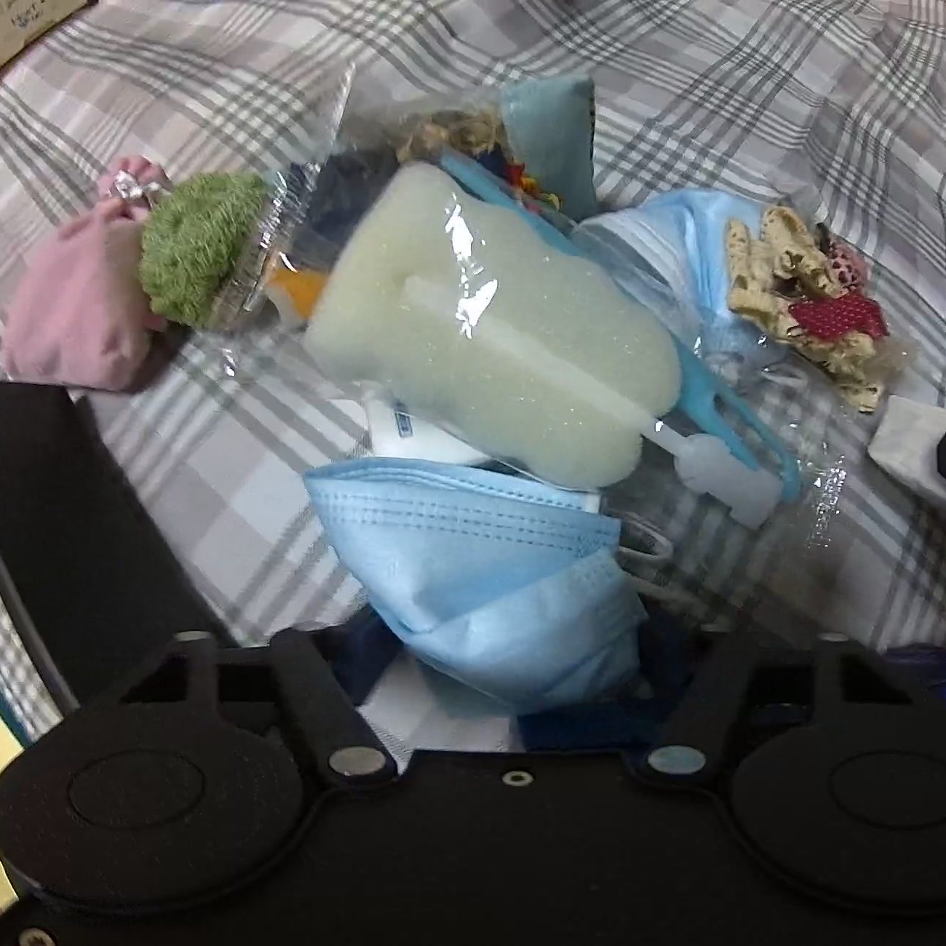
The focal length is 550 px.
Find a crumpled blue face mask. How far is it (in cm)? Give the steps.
Pixel: (485, 552)
Endpoints: (423, 659), (519, 479)
Size in pixels = sqrt((519 - 423)^2 + (659 - 479)^2) = 204 px
Physical size ≈ 4.5 cm
Distance = focal length * physical size / size in pixels = 550 * 4.5 / 204 = 12.1 cm
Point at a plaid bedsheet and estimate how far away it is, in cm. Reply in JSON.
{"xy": [768, 95], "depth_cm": 25.6}
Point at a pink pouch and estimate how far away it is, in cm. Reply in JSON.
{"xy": [70, 306], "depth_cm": 14.2}
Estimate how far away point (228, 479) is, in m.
0.165
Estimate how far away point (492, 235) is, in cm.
9.9
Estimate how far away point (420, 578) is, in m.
0.107
